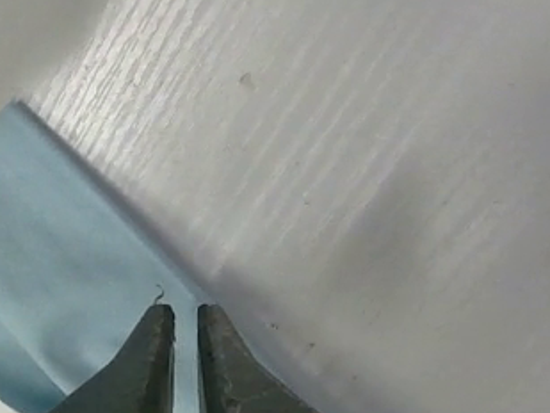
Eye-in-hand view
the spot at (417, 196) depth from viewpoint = 16 cm
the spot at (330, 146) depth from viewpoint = 16 cm
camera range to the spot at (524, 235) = 16 cm
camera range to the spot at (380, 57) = 15 cm
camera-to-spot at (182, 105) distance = 16 cm
